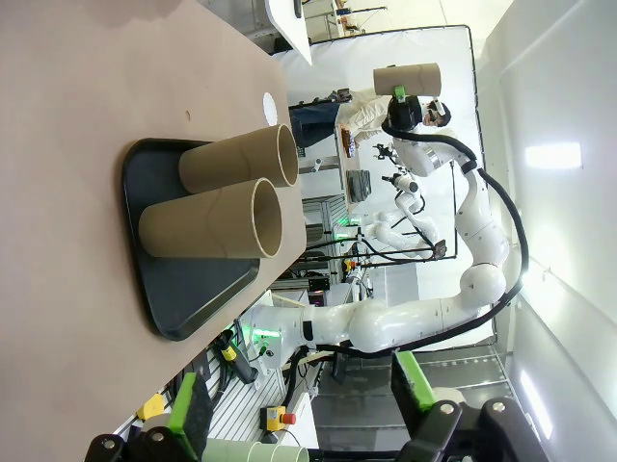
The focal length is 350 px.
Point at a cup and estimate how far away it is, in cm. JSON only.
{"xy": [264, 153], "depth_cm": 42.3}
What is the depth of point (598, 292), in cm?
185.4
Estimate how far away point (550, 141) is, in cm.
246.1
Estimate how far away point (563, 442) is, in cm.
208.2
